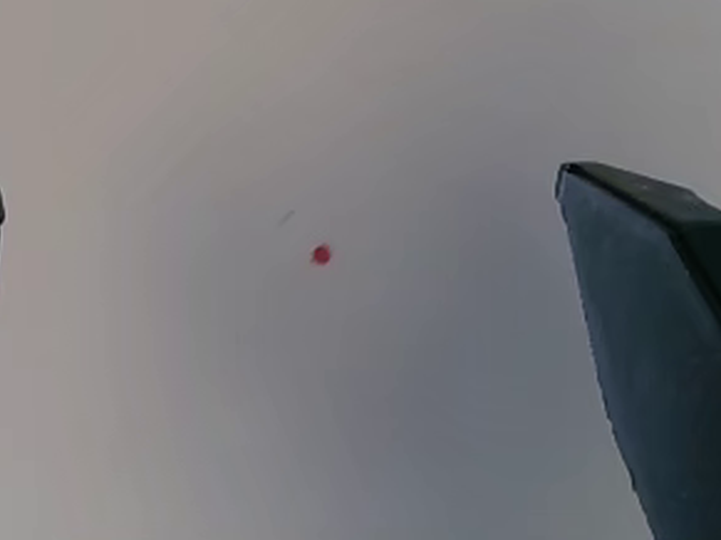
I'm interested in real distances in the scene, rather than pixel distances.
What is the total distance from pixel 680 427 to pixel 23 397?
0.626 ft

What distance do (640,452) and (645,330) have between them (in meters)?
0.012

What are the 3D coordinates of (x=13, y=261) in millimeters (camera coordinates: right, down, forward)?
(-92, -2, 251)

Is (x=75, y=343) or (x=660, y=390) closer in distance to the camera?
(x=660, y=390)

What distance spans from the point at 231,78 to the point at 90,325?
7.2cm

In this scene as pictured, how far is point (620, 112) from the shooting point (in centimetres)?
20.5

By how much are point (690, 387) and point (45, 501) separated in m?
0.191

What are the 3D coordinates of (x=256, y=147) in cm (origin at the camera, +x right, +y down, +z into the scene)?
(-2.5, -2.9, 23.0)

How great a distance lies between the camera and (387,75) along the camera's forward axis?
22.0 cm

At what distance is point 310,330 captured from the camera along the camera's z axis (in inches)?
8.81

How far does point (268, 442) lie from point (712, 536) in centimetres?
14.5

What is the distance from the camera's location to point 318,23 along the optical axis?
0.226 meters

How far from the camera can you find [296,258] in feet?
0.740

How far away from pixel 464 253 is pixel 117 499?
10.3 centimetres

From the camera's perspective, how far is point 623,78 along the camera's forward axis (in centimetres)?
20.5

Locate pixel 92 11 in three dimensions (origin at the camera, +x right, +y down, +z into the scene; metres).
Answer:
(-0.070, -0.068, 0.246)

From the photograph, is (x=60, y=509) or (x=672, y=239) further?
(x=60, y=509)

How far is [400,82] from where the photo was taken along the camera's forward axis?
0.719 ft

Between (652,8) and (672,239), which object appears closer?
(672,239)

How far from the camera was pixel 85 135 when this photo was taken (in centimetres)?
24.5

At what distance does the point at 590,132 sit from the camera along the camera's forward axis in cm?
20.6
